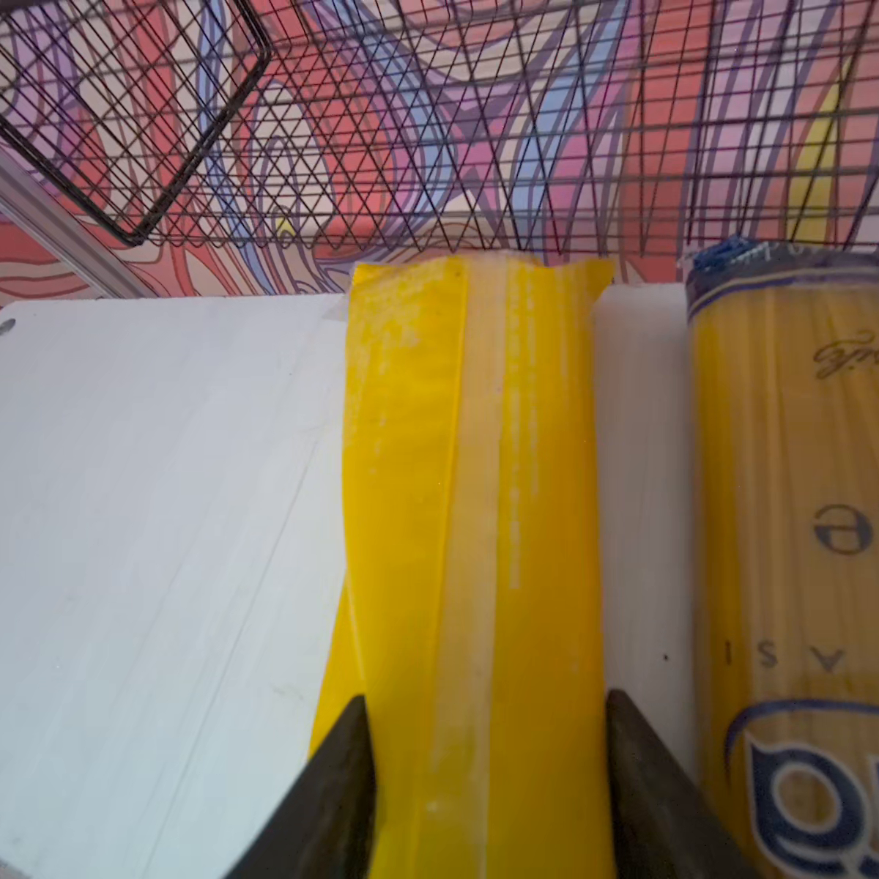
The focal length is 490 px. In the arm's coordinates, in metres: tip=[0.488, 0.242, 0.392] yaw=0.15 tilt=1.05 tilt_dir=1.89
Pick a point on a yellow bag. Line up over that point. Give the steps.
Yellow bag: at (466, 642)
Where the gripper would land: (473, 719)
Error right in the picture ≈ 0.001 m
Error up in the picture ≈ 0.011 m
Picture right, in the arm's axes = (cos(yaw), sin(yaw)) = (cos(0.15), sin(0.15)) = (0.989, 0.149)
Picture up, in the arm's axes = (-sin(yaw), cos(yaw)) = (-0.149, 0.989)
Move = error right * picture right + error up * picture up = 0.001 * (0.989, 0.149) + 0.011 * (-0.149, 0.989) = (-0.001, 0.011) m
Goal = tip + move = (0.488, 0.242) + (-0.001, 0.011) = (0.487, 0.253) m
Distance to move = sqrt((-0.001)^2 + 0.011^2) = 0.011 m
Lined up before the move (within 0.02 m)? 0.011 < 0.02, so yes
